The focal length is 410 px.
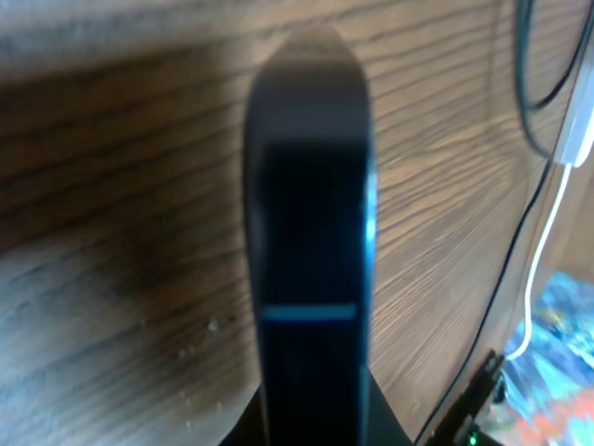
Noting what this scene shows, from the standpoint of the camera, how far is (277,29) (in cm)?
11.4

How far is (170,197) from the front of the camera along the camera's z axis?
0.11 m

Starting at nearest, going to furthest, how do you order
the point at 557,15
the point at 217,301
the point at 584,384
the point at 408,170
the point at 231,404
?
the point at 217,301 < the point at 231,404 < the point at 408,170 < the point at 557,15 < the point at 584,384

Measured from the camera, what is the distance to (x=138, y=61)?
0.297 ft

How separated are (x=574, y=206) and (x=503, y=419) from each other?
742 mm

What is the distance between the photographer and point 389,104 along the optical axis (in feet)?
0.54

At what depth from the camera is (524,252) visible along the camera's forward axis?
19.21 inches

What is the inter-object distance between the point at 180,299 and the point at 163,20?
0.237 ft

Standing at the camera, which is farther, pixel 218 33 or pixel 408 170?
pixel 408 170

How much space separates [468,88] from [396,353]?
0.17 meters

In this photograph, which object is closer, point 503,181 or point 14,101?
point 14,101

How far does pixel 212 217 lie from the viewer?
120 millimetres

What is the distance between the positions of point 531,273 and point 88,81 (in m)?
0.57

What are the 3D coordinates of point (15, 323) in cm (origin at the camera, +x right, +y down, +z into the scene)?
(-6.0, 2.1, 9.1)

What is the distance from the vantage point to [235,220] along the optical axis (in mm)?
126

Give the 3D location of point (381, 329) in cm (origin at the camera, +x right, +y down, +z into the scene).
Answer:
(5.0, 6.3, 24.1)

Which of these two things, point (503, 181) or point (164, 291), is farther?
point (503, 181)

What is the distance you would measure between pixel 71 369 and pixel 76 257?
0.099 ft

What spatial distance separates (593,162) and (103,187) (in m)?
0.84

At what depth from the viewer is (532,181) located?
393 millimetres

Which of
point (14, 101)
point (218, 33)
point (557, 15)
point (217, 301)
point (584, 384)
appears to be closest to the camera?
point (14, 101)

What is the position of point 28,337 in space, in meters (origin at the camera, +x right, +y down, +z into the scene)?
(-0.059, 0.025, 0.094)

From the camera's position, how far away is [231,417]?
0.526 ft
